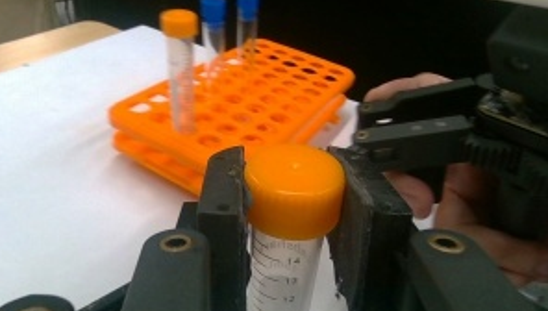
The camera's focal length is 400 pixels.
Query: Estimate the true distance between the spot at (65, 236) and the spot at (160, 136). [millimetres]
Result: 91 millimetres or so.
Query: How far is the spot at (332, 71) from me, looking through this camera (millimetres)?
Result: About 431 millimetres from the camera.
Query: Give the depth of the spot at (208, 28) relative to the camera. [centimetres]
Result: 28.5 centimetres from the camera.
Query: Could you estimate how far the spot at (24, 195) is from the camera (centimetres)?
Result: 27.1 centimetres from the camera.
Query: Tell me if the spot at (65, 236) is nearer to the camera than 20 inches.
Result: Yes.
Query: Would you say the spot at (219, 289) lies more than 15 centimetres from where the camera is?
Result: No.
